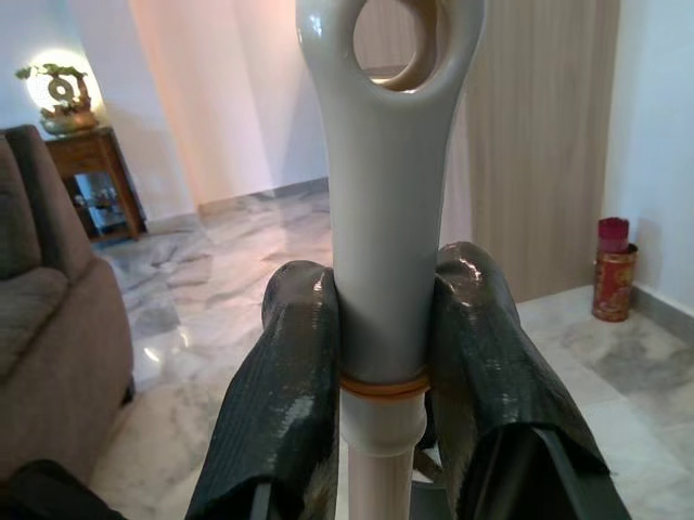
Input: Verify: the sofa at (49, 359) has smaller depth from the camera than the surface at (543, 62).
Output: yes
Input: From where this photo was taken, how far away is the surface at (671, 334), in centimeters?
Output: 122.8 cm
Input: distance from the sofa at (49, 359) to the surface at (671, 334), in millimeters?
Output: 1546 mm
